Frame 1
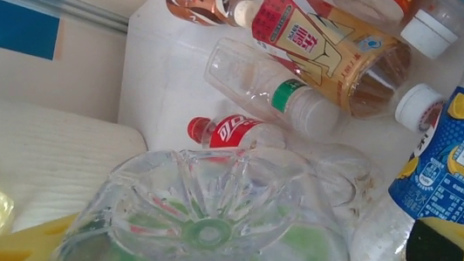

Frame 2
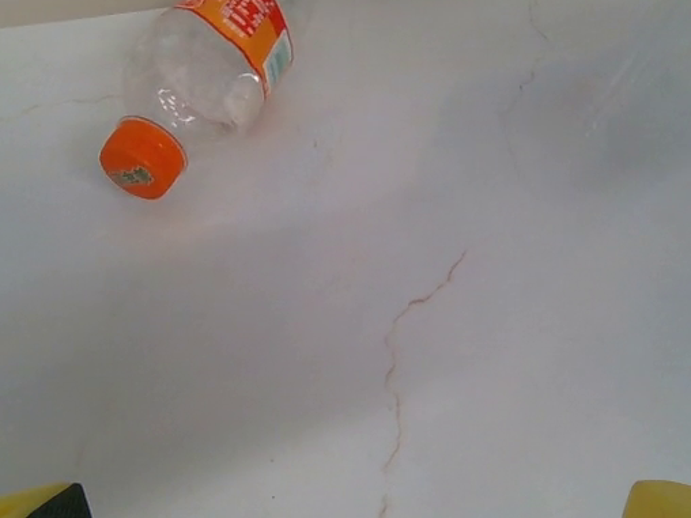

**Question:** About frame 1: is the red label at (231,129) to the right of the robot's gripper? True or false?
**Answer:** False.

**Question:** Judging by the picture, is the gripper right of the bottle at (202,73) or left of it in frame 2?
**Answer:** right

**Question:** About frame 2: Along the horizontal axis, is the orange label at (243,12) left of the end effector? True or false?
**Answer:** True.

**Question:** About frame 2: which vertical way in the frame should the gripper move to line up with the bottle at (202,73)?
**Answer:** up

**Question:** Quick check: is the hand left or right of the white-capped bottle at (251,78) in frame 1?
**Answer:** right

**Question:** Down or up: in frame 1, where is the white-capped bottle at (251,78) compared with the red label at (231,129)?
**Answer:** up

